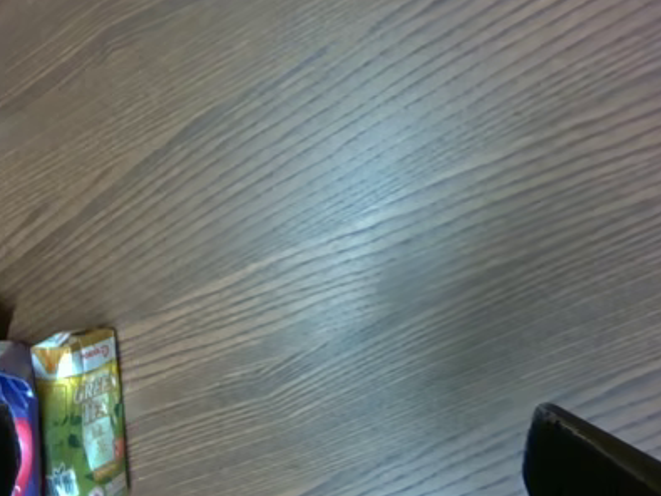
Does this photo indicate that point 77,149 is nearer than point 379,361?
No

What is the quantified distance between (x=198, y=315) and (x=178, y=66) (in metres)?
0.19

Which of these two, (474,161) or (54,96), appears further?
(54,96)

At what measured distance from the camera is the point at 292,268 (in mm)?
398

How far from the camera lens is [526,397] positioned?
0.38 m

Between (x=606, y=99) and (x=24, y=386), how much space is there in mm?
417

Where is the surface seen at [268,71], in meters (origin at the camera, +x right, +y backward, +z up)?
(-0.046, -0.396, 0.131)

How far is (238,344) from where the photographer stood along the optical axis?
40.6 cm

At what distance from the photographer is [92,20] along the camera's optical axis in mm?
415

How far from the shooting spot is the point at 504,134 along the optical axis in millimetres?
374

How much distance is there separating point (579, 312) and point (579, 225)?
0.184ft

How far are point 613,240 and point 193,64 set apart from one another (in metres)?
0.32

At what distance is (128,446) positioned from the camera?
42.3 cm

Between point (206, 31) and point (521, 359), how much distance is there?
12.80 inches

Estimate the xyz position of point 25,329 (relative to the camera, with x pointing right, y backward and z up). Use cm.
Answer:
(-25.7, -43.3, -6.9)

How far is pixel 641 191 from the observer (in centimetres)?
36.3

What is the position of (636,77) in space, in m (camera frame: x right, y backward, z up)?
(0.192, -0.362, 0.108)

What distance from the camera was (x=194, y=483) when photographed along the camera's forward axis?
0.41 m

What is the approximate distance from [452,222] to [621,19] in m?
0.16

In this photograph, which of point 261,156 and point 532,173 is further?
point 261,156

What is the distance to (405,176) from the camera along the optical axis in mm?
384
